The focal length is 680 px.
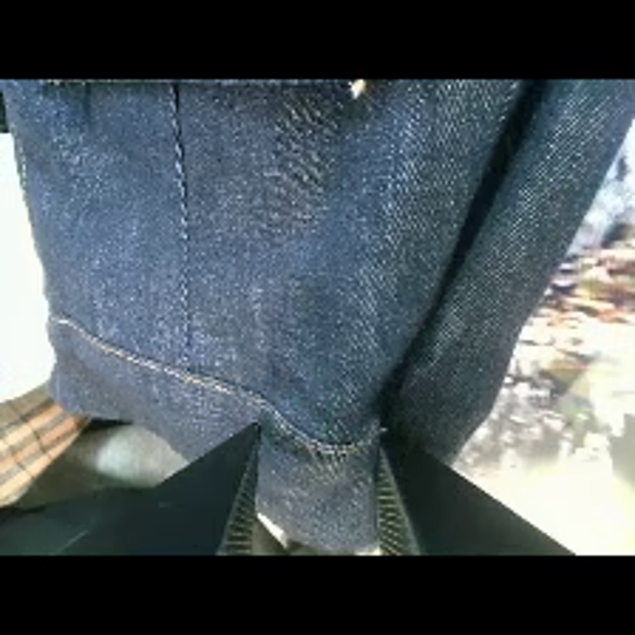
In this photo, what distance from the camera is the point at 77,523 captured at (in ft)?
1.136

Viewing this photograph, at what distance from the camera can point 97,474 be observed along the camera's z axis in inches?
15.03

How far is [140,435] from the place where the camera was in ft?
1.323

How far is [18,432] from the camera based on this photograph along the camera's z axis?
1.137ft

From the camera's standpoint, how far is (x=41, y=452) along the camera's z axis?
0.361 m

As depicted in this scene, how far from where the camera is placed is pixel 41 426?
35.4cm

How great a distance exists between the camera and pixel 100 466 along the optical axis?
38.5 centimetres

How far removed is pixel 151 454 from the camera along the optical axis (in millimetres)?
397
